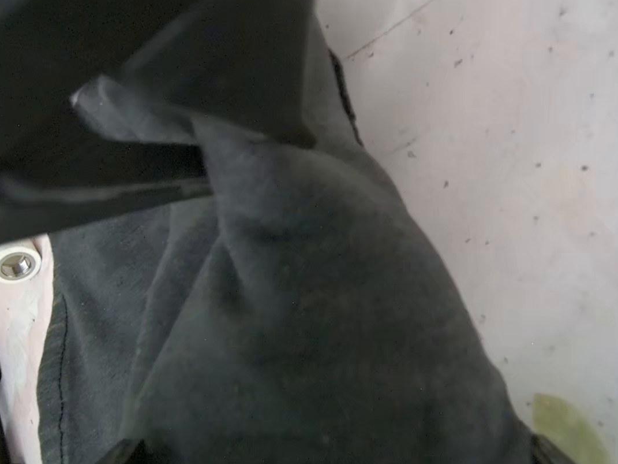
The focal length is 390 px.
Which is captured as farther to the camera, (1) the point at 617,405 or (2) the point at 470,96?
(2) the point at 470,96

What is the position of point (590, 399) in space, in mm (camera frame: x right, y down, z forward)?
(79, 44, 103)

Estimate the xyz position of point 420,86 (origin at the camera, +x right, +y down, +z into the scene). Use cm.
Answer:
(3.9, -4.8, 13.5)

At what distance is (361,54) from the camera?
0.496ft

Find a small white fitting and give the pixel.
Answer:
[14,264]

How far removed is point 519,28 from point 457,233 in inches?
2.39

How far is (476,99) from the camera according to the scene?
0.402 feet

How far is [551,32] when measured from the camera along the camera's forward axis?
0.108 meters

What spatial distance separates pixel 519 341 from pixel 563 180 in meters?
0.046

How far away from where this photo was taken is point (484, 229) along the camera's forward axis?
4.76 inches

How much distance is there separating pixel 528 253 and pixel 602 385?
0.038m

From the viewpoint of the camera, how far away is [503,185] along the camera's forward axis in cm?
11.7

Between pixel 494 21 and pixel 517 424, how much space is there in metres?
0.109

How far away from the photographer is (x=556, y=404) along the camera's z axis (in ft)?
0.355

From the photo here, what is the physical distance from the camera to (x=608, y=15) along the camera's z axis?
0.100 meters

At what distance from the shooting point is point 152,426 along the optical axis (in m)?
0.090
